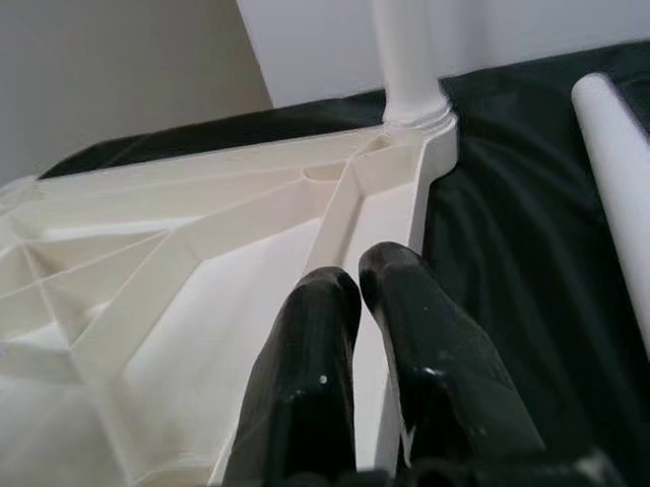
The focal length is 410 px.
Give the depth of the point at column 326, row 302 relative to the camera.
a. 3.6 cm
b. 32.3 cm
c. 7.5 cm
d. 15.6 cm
c
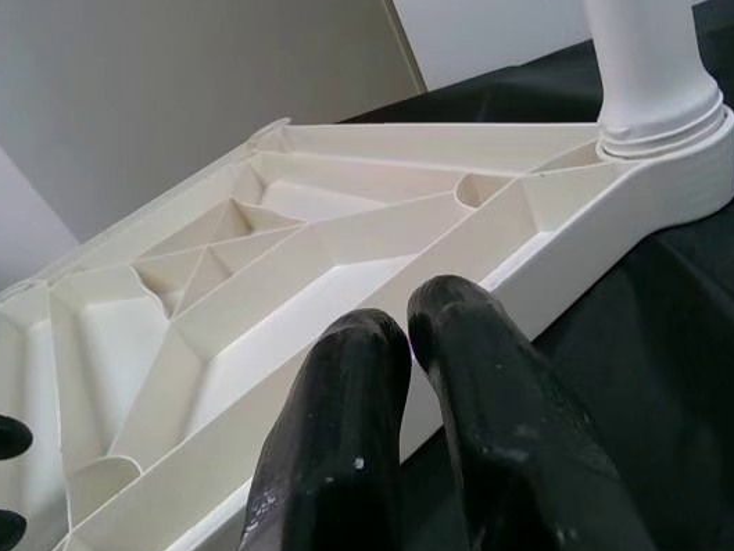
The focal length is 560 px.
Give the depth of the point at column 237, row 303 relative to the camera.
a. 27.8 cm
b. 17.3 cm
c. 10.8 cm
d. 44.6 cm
a
